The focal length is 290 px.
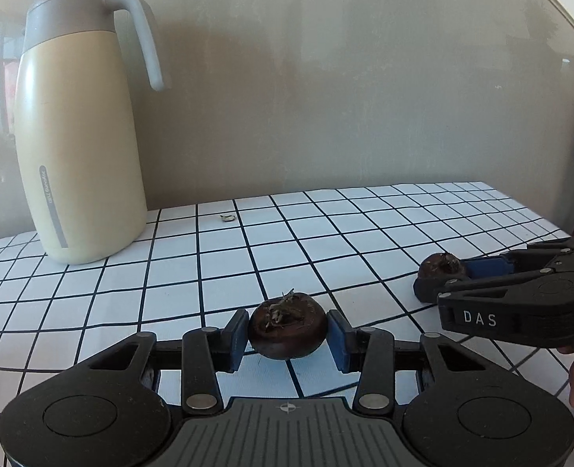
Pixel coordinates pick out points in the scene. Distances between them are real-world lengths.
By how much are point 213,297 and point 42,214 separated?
0.185 meters

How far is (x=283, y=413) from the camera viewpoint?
0.183 feet

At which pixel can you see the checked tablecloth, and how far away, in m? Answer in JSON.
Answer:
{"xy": [367, 226], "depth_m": 0.313}

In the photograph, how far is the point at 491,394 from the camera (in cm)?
5.2

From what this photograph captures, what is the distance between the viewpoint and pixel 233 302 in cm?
20.8

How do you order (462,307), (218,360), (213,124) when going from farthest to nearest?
(213,124) > (462,307) > (218,360)

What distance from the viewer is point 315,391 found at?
0.145 meters

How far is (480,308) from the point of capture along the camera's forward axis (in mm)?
112

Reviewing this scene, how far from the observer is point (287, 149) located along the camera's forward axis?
386mm

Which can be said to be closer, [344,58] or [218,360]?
[218,360]

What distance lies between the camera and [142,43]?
19.4 cm

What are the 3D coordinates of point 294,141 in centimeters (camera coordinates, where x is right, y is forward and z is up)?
(0.9, 38.3, 12.3)

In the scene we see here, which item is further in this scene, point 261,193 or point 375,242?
point 261,193

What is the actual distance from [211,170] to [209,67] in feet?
0.441

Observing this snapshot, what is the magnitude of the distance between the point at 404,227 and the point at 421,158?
205mm

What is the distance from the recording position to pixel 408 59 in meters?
0.364

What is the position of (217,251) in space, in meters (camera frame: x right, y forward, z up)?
(-0.064, 0.266, -0.017)

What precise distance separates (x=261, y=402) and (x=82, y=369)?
0.052m

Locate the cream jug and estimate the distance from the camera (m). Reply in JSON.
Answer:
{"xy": [80, 151], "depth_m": 0.198}
